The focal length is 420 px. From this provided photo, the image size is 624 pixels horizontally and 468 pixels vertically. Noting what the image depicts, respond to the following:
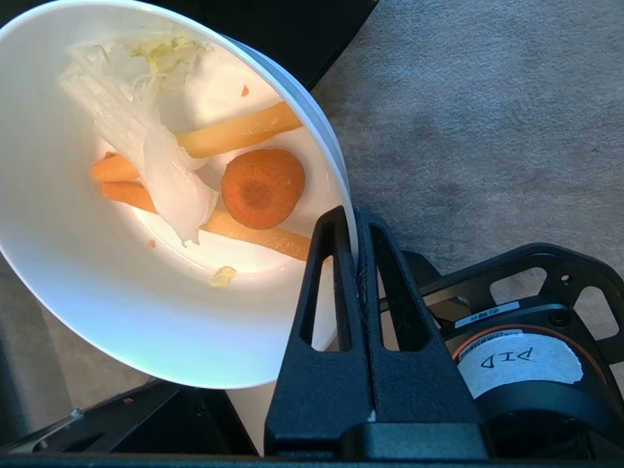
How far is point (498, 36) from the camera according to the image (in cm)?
64.9

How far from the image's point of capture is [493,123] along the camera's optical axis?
27.14 inches

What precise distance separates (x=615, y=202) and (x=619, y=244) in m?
0.08

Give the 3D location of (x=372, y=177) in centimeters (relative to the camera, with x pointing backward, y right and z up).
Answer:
(-78.3, 11.3, 10.5)

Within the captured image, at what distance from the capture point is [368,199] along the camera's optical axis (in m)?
0.81

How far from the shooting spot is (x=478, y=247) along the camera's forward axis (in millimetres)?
780

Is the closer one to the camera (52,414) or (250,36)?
(250,36)

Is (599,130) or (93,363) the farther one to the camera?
(93,363)

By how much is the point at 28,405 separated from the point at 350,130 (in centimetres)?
129.6

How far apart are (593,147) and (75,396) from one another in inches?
55.75

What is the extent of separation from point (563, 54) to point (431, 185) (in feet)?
0.93

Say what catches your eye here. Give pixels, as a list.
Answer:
- scraps (259,189)
- dish (63,260)

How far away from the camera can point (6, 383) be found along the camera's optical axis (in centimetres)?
127.3

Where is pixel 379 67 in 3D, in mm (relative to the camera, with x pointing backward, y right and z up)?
(-712, 115, 285)

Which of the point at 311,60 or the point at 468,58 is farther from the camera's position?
the point at 468,58

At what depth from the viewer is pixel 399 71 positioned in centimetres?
70.5

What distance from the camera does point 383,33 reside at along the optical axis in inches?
27.33

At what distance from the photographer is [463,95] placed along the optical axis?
68.9cm
